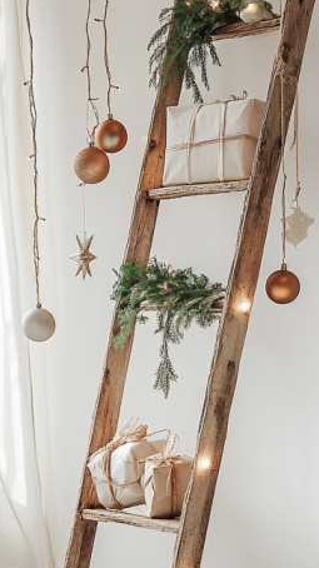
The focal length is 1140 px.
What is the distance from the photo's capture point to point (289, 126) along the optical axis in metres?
2.98

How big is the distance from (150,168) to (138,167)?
1.84 feet

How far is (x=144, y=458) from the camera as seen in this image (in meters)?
2.75

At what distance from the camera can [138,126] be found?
3.59 meters

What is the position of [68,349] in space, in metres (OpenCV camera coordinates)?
(-0.32, 0.23, 3.97)

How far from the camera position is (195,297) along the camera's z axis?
275 centimetres

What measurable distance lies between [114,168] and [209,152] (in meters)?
0.94

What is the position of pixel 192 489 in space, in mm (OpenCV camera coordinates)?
(75, 472, 2587)

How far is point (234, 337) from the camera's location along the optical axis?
2643mm

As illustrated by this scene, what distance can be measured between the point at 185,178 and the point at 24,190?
4.61 feet

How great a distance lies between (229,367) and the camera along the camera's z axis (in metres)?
2.63

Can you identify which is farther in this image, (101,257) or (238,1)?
(101,257)

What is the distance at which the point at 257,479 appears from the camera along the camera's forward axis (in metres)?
3.04

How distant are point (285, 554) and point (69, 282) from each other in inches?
56.2

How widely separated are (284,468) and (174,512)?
393 millimetres

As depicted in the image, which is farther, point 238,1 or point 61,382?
point 61,382

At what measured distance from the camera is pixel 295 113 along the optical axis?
285 centimetres

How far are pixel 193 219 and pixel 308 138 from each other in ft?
1.76

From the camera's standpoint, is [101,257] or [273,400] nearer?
[273,400]

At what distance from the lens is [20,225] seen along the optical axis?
4103 mm

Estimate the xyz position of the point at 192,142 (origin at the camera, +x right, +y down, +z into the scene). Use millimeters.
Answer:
(79, -347, 2824)
